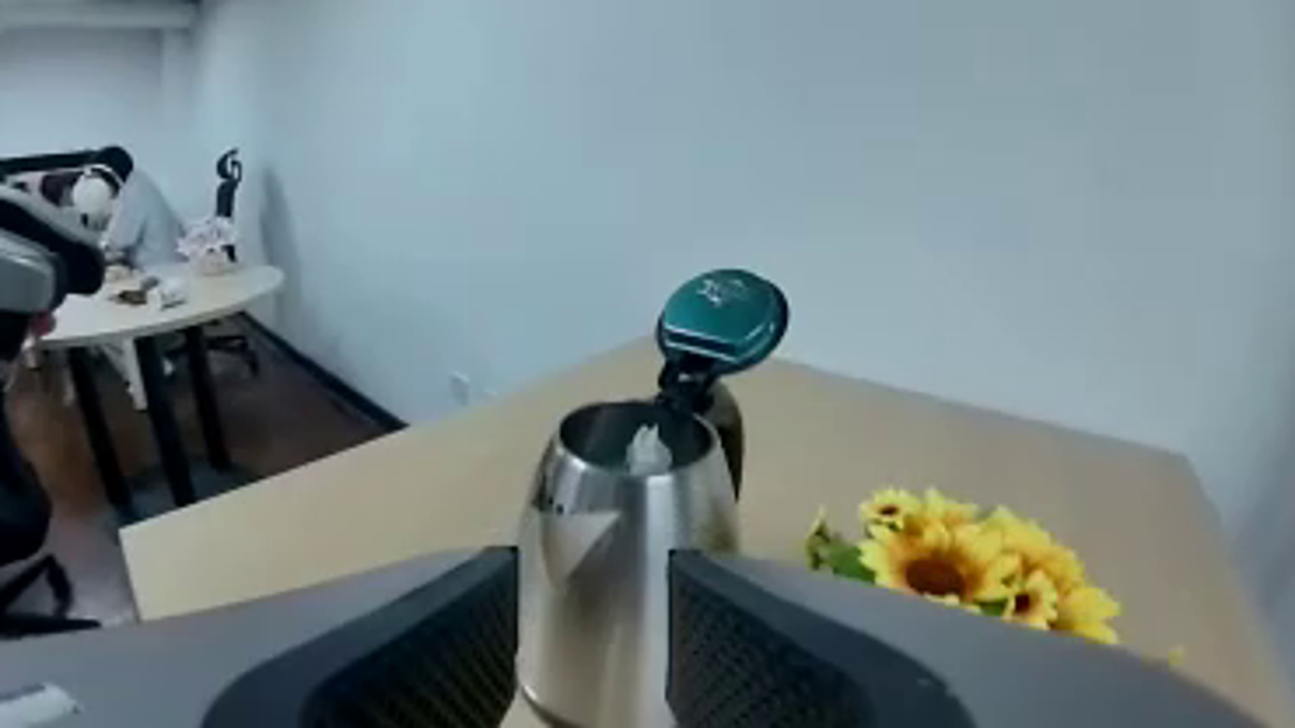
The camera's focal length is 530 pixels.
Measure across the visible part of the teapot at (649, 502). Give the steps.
True size ≈ 11.6 cm
Edges: (538, 472), (738, 526)
Apparent size = sqrt((738 - 538)^2 + (526 - 472)^2) = 207 px
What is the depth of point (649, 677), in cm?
26.6
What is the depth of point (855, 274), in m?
0.876
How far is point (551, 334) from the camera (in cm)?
143.2
